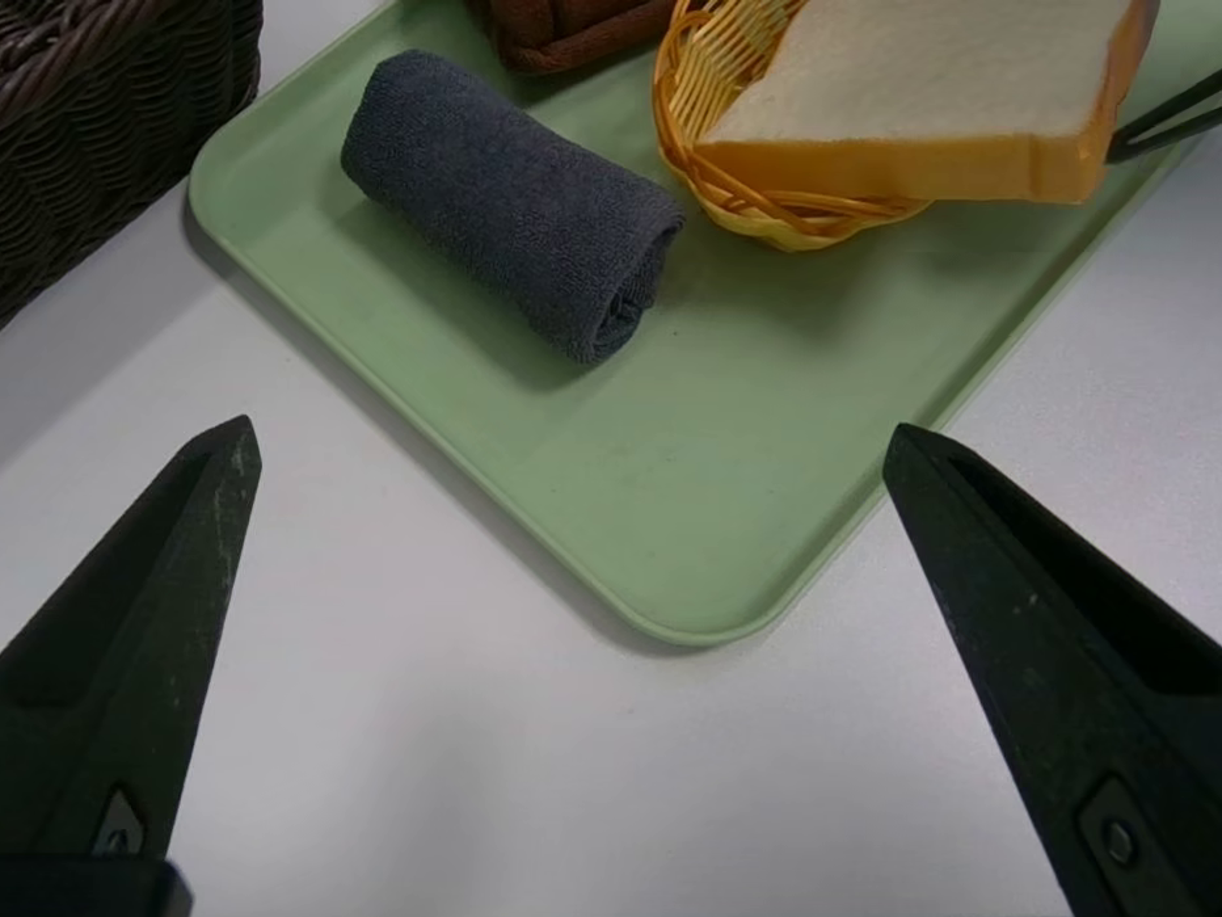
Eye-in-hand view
> Is the dark grey towel located at (535, 211) less than 0.03 m in width? Return JSON.
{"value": false}
> Hey, the place where the green tray located at (681, 461) is: how would the dark grey towel located at (535, 211) have to move to get there, in the camera's left/right, up/down and forward/back? I need it in meters. Count right and up and forward as positive. Return JSON.
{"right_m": 0.048, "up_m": -0.076, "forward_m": 0.019}
> Toward which side of the frame must the dark grey towel located at (535, 211) be moved to get to the small yellow wicker basket located at (721, 41)? Say left or right. Return JSON.
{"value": "right"}
> Which way, up or down in the image, would the small yellow wicker basket located at (721, 41) have to slide to end up at the green tray located at (681, 461)? Return JSON.
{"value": "down"}
